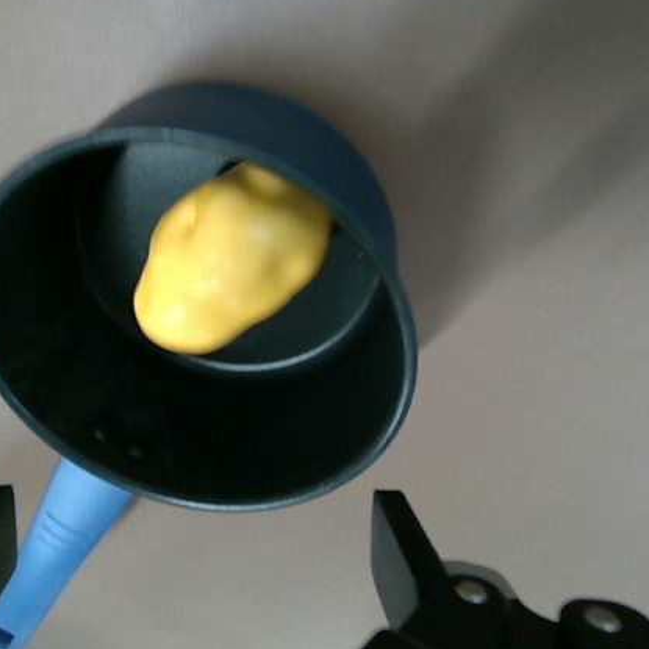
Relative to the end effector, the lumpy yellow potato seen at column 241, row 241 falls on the right.
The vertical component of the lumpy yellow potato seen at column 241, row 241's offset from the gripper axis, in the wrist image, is 6.7 centimeters up.
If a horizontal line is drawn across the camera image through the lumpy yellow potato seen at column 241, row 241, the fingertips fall below it.
